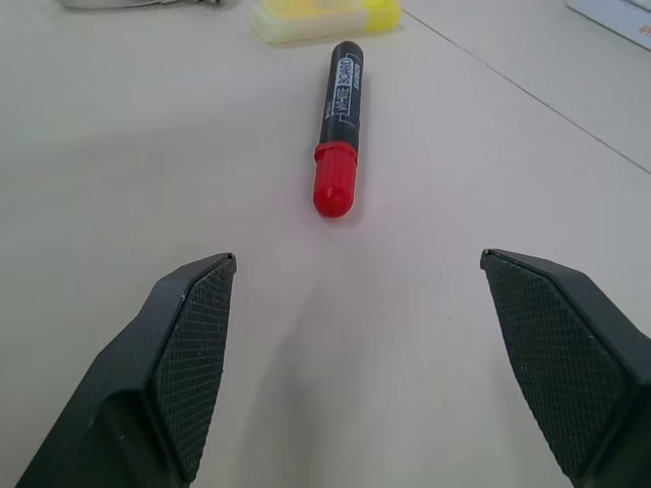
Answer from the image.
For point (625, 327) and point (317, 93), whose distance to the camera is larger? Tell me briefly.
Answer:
point (317, 93)
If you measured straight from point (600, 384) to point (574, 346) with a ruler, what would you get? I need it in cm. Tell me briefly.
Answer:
roughly 0.7 centimetres
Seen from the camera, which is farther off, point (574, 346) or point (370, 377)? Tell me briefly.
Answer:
Point (370, 377) is the more distant one.
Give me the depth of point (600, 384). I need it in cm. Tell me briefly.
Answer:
It's about 6.1 centimetres away.
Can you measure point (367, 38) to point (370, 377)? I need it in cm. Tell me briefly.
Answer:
roughly 23.1 centimetres
